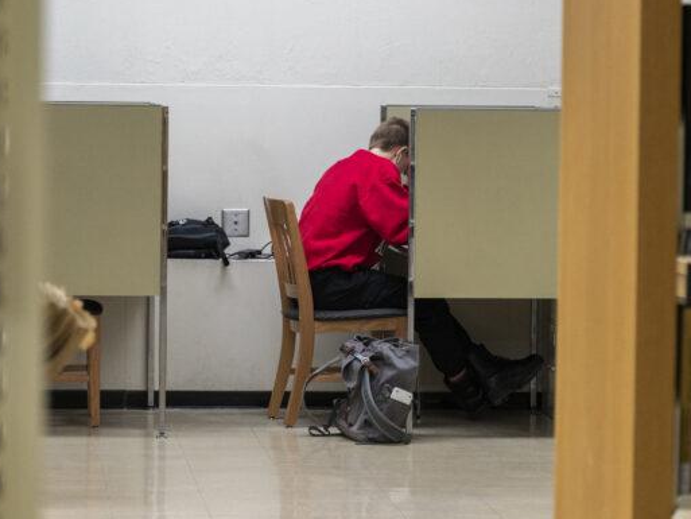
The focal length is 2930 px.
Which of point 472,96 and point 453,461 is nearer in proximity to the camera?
point 453,461

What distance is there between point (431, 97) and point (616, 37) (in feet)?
28.0

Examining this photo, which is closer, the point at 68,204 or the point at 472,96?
the point at 68,204

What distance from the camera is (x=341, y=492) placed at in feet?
29.6

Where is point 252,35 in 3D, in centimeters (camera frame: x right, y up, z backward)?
(-40, 97, -1266)

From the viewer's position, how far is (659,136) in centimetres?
410

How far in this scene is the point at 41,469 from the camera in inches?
88.9

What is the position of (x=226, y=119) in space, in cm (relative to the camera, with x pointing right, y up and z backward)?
(-51, 60, -1261)

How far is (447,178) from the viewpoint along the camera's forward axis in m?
11.2

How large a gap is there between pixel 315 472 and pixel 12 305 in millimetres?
7548

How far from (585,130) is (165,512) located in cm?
391

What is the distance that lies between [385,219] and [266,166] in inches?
51.1

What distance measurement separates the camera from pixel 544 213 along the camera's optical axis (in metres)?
11.3

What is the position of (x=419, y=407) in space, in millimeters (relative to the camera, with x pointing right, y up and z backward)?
(312, -624, -12359)

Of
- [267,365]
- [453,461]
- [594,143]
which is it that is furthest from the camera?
[267,365]

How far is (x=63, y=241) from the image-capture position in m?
10.9

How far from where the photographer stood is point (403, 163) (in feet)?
38.7

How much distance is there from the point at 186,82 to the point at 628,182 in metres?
8.55

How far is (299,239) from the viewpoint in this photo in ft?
36.1

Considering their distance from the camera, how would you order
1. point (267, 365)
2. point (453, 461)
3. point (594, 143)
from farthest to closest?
point (267, 365)
point (453, 461)
point (594, 143)

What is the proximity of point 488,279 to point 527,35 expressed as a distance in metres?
2.00

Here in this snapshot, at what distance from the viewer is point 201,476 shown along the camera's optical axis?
9.50m
